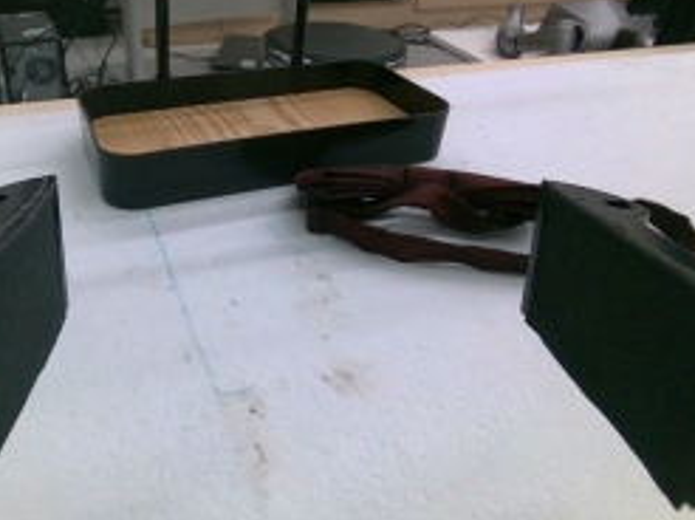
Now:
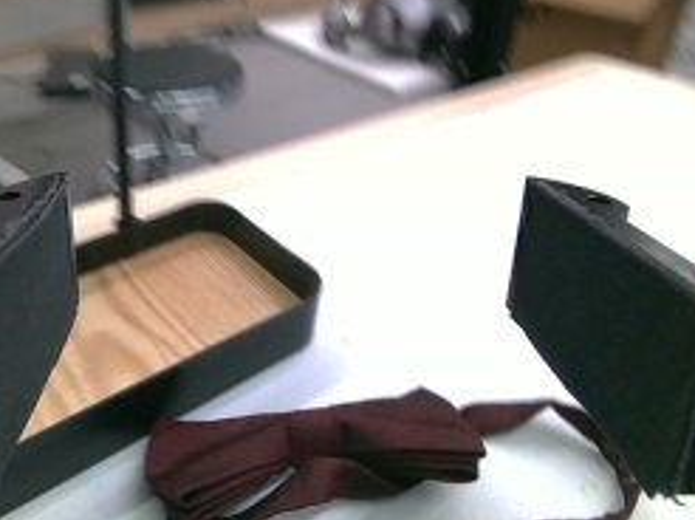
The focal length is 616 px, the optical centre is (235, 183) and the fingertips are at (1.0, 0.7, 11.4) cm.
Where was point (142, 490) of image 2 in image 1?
[292, 205]
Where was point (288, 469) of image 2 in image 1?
[402, 187]
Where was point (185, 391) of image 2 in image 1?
[330, 161]
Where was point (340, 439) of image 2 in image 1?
[446, 181]
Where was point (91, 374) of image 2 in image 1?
[248, 130]
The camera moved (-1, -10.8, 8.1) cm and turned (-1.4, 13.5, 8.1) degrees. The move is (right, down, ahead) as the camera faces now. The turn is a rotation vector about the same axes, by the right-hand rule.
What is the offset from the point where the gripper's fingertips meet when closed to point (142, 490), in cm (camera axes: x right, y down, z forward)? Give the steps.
In image 1: (292, 205)
Lens distortion: small
With the camera's turn undone = (292, 205) rotated by (1.4, -13.5, -8.1) degrees = (148, 192)
Shift in y = 192 - 490 = -298 px
Pixels from centre = 192 - 183 = 9 px
Depth = (focal length · move down - pixels from centre · move ahead) / shift = (616 · (-10.8) - 9 · 8.1) / (-298) = (-6652.8 - 72.9) / (-298) = -6725.7 / (-298) = 22.6 cm
Right of the camera = (x - centre x) · depth / focal length = (142 - 235) · 22.6 / 616 = -3.4 cm
Down from the camera = (y - centre y) · depth / focal length = (490 - 183) · 22.6 / 616 = 11.3 cm
Offset = (right, down, depth) - fingertips = (-3.4, 11.3, 22.6) - (1.0, 0.7, 11.4) = (-4.4, 10.6, 11.2) cm
Would closing now pinch that exact spot? no
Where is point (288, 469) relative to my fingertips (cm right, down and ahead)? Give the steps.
In image 1: (402, 187)
Lens distortion: small
With the camera's turn undone = (402, 187) rotated by (1.4, -13.5, -8.1) degrees = (251, 159)
Shift in y = 159 - 469 = -310 px
Pixels from centre = 159 - 183 = -24 px
Depth = (focal length · move down - pixels from centre · move ahead) / shift = (616 · (-10.8) - (-24) · 8.1) / (-310) = (-6652.8 - (-194.4)) / (-310) = -6458.4 / (-310) = 20.8 cm
Right of the camera = (x - centre x) · depth / focal length = (288 - 235) · 20.8 / 616 = 1.8 cm
Down from the camera = (y - centre y) · depth / focal length = (469 - 183) · 20.8 / 616 = 9.7 cm
Offset = (right, down, depth) - fingertips = (1.8, 9.7, 20.8) - (1.0, 0.7, 11.4) = (0.8, 9.0, 9.4) cm
Would closing now pinch that exact spot? no
